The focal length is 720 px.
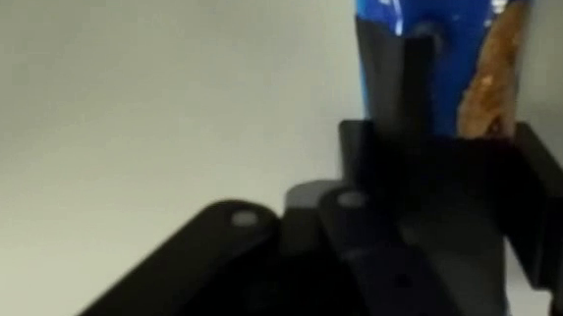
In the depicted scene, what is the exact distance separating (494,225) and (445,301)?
0.200 feet

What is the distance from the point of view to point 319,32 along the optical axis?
0.18 m

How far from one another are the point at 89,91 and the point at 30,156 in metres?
0.03

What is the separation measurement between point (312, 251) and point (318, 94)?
7.2 centimetres

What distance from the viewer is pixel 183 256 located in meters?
0.11

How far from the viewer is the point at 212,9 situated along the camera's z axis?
178 mm

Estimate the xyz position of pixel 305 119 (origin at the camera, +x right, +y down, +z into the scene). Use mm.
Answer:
(6, -10, 187)

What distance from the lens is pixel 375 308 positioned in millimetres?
92

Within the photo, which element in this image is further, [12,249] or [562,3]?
[12,249]

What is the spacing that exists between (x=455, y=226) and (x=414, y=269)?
53mm

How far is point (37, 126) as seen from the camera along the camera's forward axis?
0.625 ft

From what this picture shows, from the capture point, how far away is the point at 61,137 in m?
0.19

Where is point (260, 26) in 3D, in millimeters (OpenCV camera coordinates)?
(-5, -33, 179)

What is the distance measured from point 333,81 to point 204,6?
0.04 m

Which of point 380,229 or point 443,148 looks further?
point 443,148

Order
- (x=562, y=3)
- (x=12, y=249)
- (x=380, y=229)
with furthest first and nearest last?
(x=12, y=249) > (x=562, y=3) > (x=380, y=229)

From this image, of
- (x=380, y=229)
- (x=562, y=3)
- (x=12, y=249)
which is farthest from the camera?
(x=12, y=249)

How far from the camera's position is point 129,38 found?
0.18 m

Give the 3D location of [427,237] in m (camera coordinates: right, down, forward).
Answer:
(0.030, 0.016, 0.149)

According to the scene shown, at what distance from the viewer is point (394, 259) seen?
4.03 inches

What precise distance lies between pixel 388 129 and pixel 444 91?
0.045 feet

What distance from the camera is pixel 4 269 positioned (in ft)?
0.68
